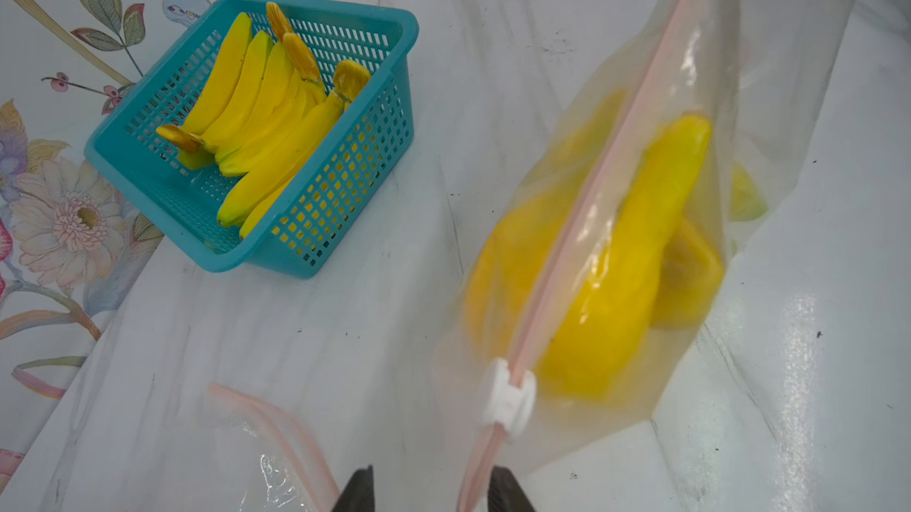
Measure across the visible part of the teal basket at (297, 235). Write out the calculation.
Physical span ≈ 26.0 cm
Edges: (172, 239), (376, 7)
Apparent span = √((376 - 172)² + (239 - 7)²) = 309 px
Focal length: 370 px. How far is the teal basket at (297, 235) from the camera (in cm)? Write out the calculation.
Distance from the camera = focal length × physical span / apparent span = 370 × 26.0 / 309 = 31.1 cm
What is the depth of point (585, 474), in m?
0.233
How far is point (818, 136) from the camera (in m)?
0.270
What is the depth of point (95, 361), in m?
0.425
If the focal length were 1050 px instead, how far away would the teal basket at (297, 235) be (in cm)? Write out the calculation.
Distance from the camera = focal length × physical span / apparent span = 1050 × 26.0 / 309 = 88.3 cm
